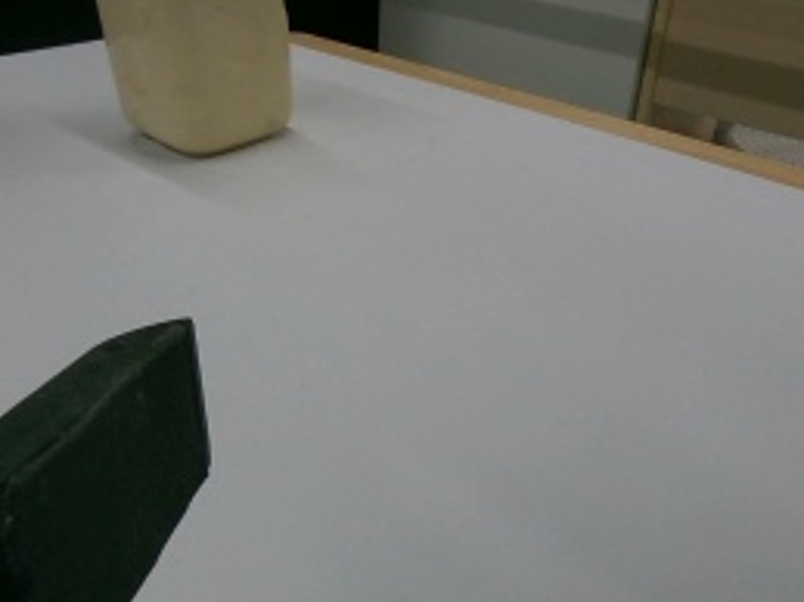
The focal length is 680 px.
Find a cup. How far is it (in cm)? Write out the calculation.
Pixel: (190, 32)
Opposite edges: (107, 41), (287, 41)
Apparent span = 287 − 107 = 180 px
True span ≈ 9.7 cm
Depth = focal length × true span / apparent span = 680 × 9.7 / 180 = 36.6 cm
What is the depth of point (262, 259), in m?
0.300
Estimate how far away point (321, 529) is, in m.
0.183
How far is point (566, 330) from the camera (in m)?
0.266
